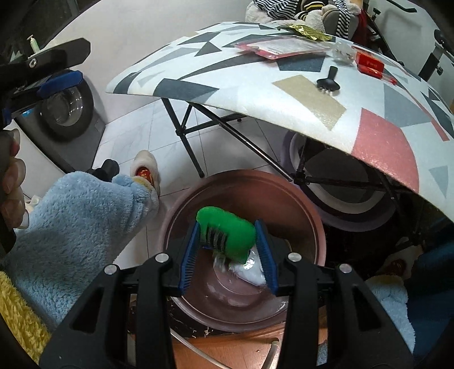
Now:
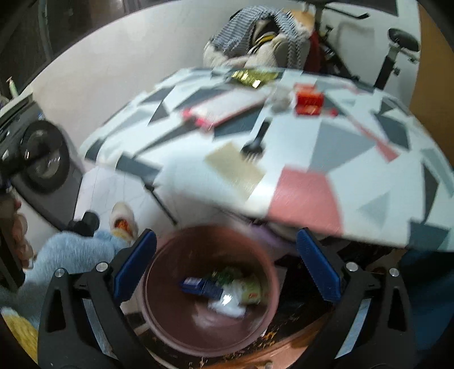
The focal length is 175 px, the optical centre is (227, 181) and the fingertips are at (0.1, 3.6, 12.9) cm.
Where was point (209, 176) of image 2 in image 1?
[284, 99]
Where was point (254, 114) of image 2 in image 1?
[317, 60]
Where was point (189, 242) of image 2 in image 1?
[225, 191]
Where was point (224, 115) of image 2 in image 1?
[289, 52]
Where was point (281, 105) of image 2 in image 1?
[345, 58]
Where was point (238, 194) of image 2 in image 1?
[322, 120]
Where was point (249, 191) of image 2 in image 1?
[334, 121]
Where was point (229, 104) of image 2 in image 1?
[291, 46]
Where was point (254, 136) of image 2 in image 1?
[324, 76]
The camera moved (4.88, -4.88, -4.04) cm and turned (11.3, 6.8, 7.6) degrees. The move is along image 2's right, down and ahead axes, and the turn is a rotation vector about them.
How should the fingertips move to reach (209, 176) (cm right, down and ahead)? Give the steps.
Match in image 1: (284, 99)
Lens distortion: too large to triangulate
Depth ≈ 21.3 cm
Right of the camera = (x - centre x) · depth / focal length = (209 - 227) · 21.3 / 175 = -2.2 cm
Down from the camera = (y - centre y) · depth / focal length = (176 - 181) · 21.3 / 175 = -0.6 cm
Offset = (right, down, depth) - fingertips = (-2.2, -0.6, 21.3) - (0.1, 3.6, 12.9) = (-2.3, -4.2, 8.4) cm
Between the fingers? no
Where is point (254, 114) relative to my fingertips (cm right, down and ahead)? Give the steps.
Match in image 1: (317, 60)
Lens distortion: too large to triangulate
Depth ≈ 29.9 cm
Right of the camera ≈ 4.9 cm
Down from the camera ≈ -12.3 cm
Offset = (right, down, depth) - fingertips = (4.9, -12.3, 29.9) - (0.1, 3.6, 12.9) = (4.8, -15.9, 17.0) cm
Between the fingers? no
